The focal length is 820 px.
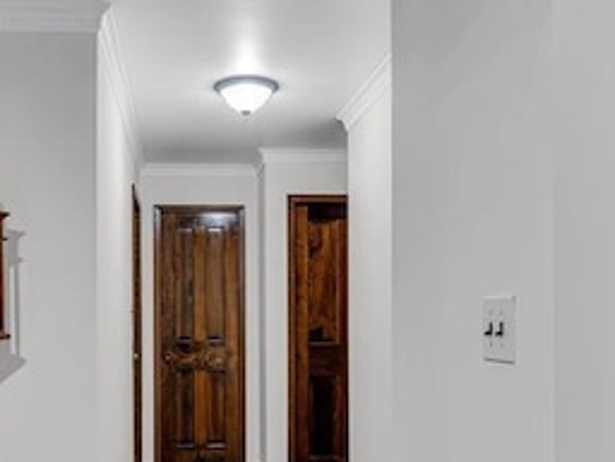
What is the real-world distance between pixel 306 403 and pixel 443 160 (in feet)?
13.0

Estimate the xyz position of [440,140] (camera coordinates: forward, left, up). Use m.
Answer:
(1.92, -0.29, 0.20)

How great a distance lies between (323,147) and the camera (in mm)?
5629

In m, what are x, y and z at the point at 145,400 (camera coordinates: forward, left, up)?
(6.06, 1.24, -1.29)

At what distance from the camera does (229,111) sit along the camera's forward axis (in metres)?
4.52

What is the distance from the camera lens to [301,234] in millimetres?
5683

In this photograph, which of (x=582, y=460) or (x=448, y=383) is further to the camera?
(x=448, y=383)

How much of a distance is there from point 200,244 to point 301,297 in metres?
1.01

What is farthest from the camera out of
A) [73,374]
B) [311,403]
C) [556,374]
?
[311,403]

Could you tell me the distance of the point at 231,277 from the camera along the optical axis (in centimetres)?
622

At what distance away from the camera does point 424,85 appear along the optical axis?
2.05 meters

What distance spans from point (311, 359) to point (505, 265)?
13.9 feet

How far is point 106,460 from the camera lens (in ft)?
10.4

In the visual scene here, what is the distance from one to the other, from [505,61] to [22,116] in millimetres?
1889

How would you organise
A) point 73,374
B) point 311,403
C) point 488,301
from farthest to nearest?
point 311,403, point 73,374, point 488,301

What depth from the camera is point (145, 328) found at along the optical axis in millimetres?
6073

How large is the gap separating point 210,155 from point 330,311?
1.40 m

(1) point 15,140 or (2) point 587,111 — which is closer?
(2) point 587,111

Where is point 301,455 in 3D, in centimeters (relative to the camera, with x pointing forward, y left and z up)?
(558, 5, -155)

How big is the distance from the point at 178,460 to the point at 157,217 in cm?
185

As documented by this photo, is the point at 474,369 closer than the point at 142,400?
Yes

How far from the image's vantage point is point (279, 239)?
18.6 feet

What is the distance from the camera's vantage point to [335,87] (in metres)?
4.10
